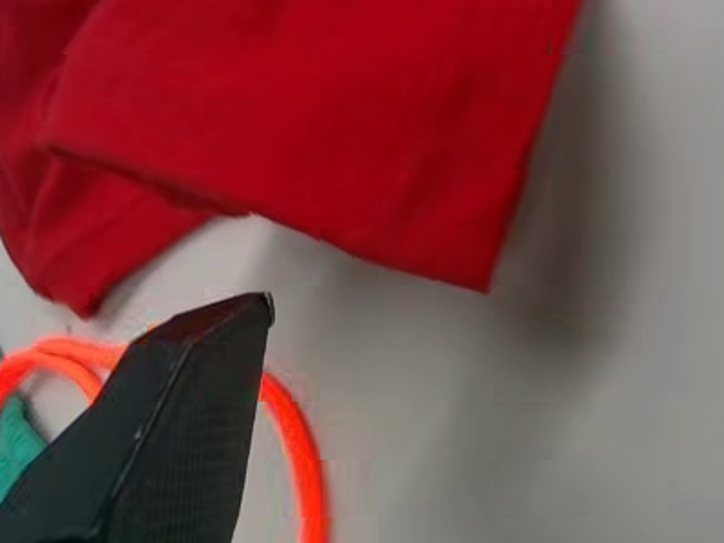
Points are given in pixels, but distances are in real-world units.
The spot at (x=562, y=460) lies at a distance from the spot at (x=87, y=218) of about 132 millimeters.
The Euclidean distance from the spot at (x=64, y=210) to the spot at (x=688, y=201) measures 151 millimeters.
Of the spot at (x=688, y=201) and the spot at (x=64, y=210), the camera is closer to the spot at (x=688, y=201).
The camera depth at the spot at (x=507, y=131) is 106 millimeters.
